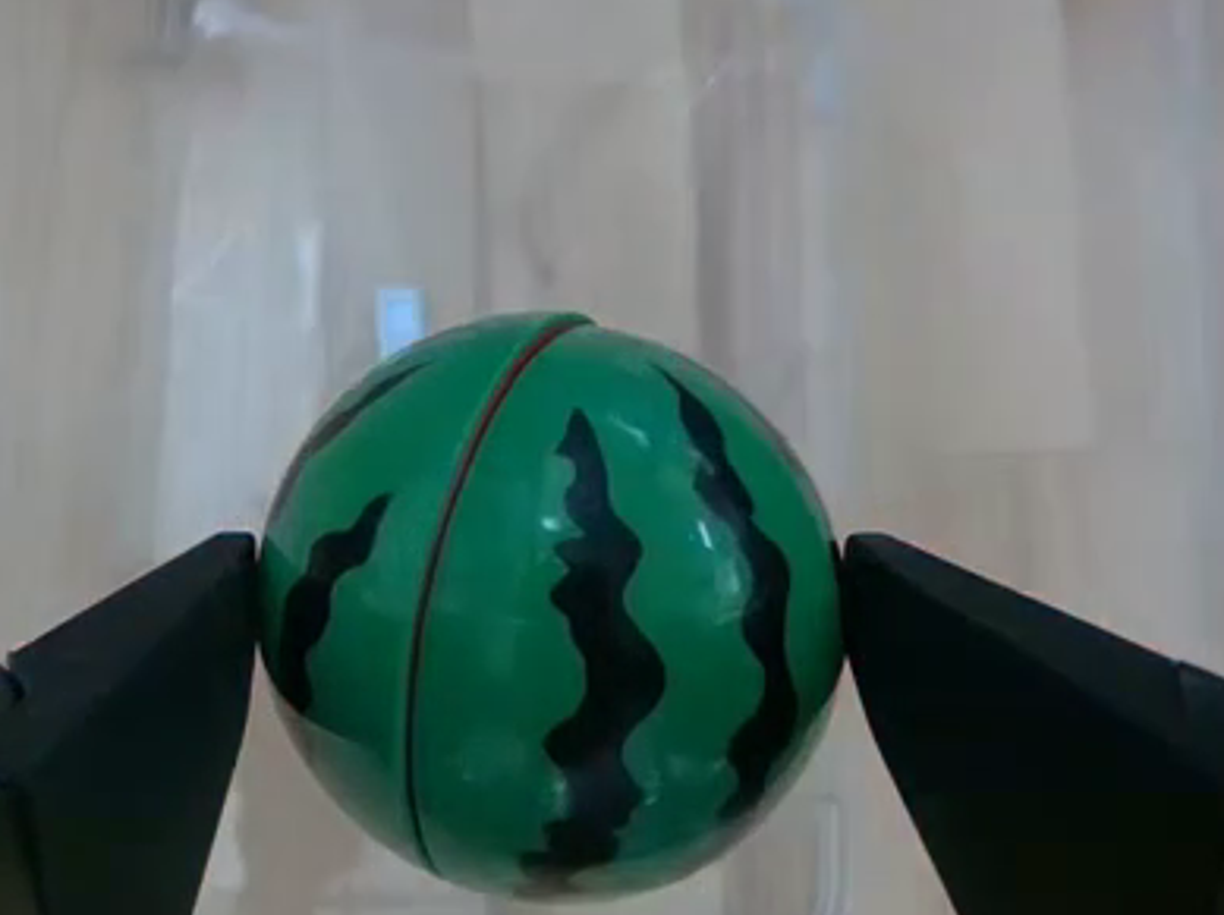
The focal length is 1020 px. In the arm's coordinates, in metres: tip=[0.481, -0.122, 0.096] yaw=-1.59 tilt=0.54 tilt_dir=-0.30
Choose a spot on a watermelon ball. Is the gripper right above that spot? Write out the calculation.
Watermelon ball: at (549, 611)
Spot straight below the gripper: (564, 589)
Error right in the picture ≈ -0.007 m
Error up in the picture ≈ -0.001 m
Picture right, in the arm's axes = (cos(yaw), sin(yaw)) = (cos(-1.59), sin(-1.59)) = (-0.019, -1.000)
Picture up, in the arm's axes = (-sin(yaw), cos(yaw)) = (1.000, -0.019)
Move = error right * picture right + error up * picture up = -0.007 * (-0.019, -1.000) + (-0.001) * (1.000, -0.019) = (-0.001, 0.007) m
New position = tip + move = (0.481, -0.122) + (-0.001, 0.007) = (0.480, -0.115) m
Length of the move = sqrt((-0.001)^2 + 0.007^2) = 0.007 m
Lined up (within 0.02 m)? 0.007 < 0.02, so yes
